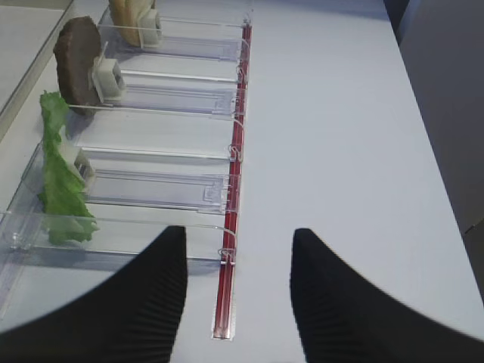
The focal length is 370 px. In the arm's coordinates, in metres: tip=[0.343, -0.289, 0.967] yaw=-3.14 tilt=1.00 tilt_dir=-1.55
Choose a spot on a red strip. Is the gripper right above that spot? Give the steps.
Red strip: pixel (231, 228)
Spot straight below the gripper: (248, 347)
Offset right in the image ≈ -0.015 m
Offset up in the image ≈ 0.093 m
Image right, in the arm's axes = (cos(yaw), sin(yaw)) = (cos(-3.14), sin(-3.14)) = (-1.000, -0.002)
Image up, in the arm's axes = (-sin(yaw), cos(yaw)) = (0.002, -1.000)
Move = offset right × image right + offset up × image up = -0.015 × (-1.000, -0.002) + 0.093 × (0.002, -1.000) = (0.015, -0.093) m
New position = tip + move = (0.343, -0.289) + (0.015, -0.093) = (0.358, -0.382) m
Distance to move = √(0.015² + (-0.093)²) = 0.094 m
Lined up (within 0.02 m)? 0.094 ≥ 0.02, so no
